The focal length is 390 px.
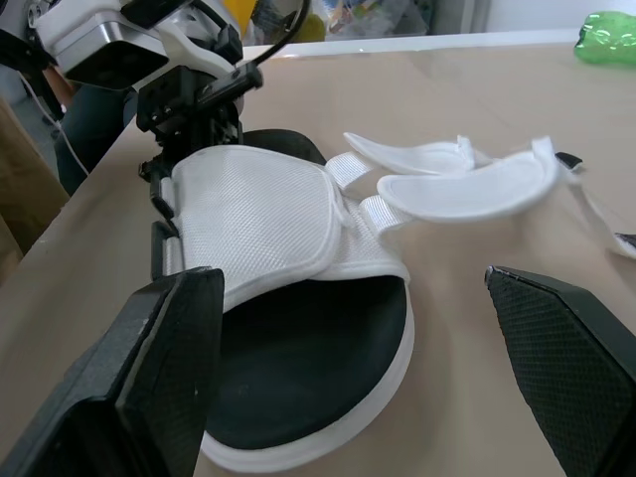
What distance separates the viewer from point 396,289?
0.175 metres

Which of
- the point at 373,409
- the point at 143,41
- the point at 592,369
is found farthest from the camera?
the point at 143,41

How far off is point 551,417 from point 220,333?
0.073 meters

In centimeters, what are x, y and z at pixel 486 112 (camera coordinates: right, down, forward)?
(18.5, -13.5, 41.4)

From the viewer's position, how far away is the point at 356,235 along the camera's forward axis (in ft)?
0.554

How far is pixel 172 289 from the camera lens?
7.4 centimetres

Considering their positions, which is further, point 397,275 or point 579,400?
point 397,275

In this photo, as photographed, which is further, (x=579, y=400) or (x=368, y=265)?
(x=368, y=265)

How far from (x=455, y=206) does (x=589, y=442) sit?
10.4cm

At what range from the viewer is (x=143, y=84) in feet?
0.746

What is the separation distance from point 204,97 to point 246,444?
178mm

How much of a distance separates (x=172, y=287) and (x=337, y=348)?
3.85 inches

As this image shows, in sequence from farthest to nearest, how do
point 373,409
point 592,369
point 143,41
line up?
1. point 143,41
2. point 373,409
3. point 592,369

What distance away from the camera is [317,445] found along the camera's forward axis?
13.2 centimetres

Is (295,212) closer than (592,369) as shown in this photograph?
No

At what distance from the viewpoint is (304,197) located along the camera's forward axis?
0.578 ft

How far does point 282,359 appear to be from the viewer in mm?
154

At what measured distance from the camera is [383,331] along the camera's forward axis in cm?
16.2

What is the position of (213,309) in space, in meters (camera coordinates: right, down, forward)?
(-0.023, 0.016, 0.088)

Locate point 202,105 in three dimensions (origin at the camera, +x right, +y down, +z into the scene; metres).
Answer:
(-0.064, -0.075, 0.219)

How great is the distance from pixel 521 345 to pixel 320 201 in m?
0.108

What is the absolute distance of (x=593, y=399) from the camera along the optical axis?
0.062 m

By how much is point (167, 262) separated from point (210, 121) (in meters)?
0.095
